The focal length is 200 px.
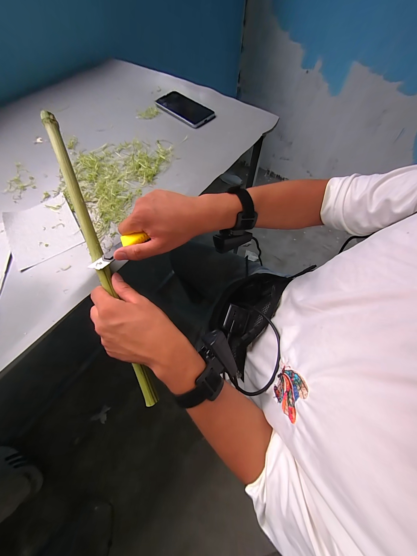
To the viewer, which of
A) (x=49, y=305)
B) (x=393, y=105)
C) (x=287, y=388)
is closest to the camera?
(x=287, y=388)

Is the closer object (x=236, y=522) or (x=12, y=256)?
(x=12, y=256)

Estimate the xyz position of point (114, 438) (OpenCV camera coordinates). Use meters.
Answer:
(-0.402, 0.689, 0.846)

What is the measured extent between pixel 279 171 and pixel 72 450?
202.5cm

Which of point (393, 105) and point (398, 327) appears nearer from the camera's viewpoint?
point (398, 327)

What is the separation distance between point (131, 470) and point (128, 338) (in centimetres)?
91.7

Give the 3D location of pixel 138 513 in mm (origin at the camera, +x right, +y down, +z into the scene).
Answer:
(-251, 847, 708)

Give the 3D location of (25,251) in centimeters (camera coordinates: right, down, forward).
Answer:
(-30.5, -4.4, 32.9)

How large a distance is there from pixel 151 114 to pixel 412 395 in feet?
2.230

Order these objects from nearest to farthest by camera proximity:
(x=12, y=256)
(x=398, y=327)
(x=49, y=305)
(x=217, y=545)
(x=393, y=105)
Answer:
(x=398, y=327)
(x=49, y=305)
(x=12, y=256)
(x=217, y=545)
(x=393, y=105)

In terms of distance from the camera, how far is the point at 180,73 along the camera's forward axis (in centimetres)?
134.0

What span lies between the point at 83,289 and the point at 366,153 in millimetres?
1504

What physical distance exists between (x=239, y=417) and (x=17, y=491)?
0.996m

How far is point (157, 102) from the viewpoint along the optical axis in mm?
511

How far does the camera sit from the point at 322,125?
3.821ft

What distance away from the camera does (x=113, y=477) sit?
77.5 cm

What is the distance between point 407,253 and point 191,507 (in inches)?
41.62

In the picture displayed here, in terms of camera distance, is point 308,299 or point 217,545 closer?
point 308,299

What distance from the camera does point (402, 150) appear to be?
3.372ft

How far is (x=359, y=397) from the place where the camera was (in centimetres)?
15.7

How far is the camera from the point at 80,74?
584 millimetres

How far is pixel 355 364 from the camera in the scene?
0.171 metres

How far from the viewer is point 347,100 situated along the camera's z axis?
3.093 ft
